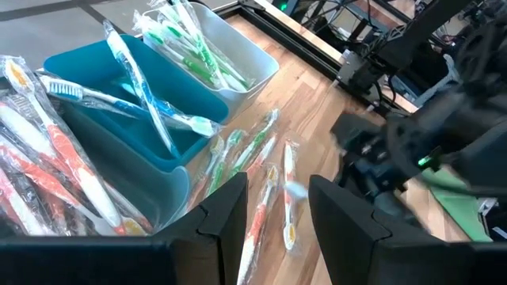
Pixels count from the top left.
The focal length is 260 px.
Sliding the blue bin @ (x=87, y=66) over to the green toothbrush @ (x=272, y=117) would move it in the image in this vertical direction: down.
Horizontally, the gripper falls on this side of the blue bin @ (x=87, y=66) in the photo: right
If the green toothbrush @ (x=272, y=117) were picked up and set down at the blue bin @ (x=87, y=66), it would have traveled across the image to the left.
